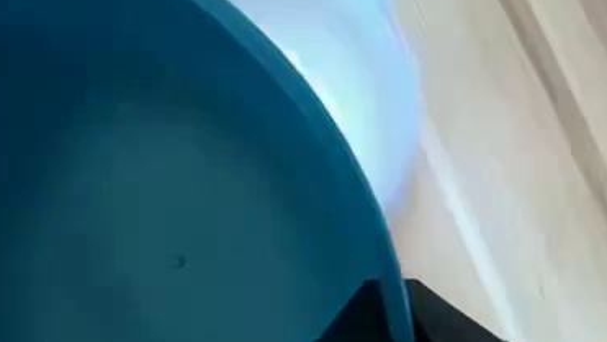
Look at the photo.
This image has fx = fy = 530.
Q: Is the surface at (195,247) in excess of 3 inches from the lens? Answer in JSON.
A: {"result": true}
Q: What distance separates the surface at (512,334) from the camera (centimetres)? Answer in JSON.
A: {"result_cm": 26.0}
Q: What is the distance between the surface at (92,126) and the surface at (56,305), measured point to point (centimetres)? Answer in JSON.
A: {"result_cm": 5.0}
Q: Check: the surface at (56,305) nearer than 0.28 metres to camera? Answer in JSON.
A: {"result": true}
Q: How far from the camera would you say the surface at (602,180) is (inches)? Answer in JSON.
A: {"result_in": 10.5}
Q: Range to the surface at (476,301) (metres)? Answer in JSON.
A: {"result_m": 0.267}
